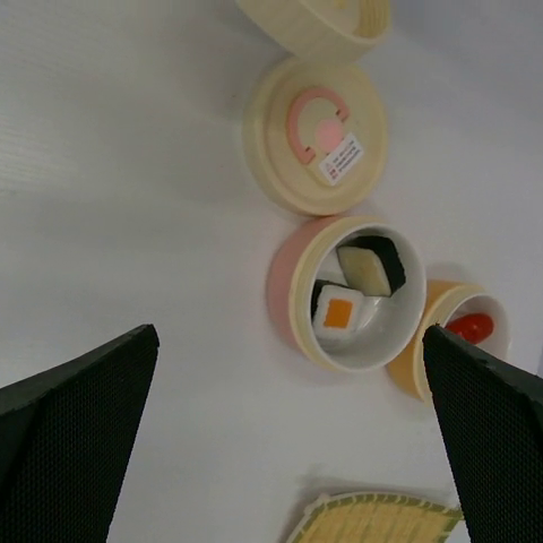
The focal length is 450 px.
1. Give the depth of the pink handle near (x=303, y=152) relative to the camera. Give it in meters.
Roughly 0.312 meters from the viewpoint.
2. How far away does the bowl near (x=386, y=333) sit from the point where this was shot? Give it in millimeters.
Around 350 millimeters.
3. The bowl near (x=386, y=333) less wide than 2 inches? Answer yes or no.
No.
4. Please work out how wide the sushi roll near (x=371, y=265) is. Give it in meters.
0.043 meters or so.
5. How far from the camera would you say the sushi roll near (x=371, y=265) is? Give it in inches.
Looks like 12.5 inches.
